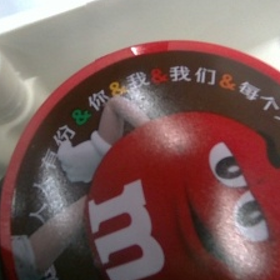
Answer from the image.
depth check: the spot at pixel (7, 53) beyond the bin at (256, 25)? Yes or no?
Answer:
no
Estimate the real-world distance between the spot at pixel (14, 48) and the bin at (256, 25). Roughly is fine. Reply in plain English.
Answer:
As the crow flies, the spot at pixel (14, 48) to the bin at (256, 25) is 121 millimeters.
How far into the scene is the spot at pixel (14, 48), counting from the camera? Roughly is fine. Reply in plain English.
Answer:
The camera sees the spot at pixel (14, 48) at a depth of 80 millimeters.
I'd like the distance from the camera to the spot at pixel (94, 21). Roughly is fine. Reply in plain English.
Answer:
The spot at pixel (94, 21) has a depth from the camera of 85 millimeters.
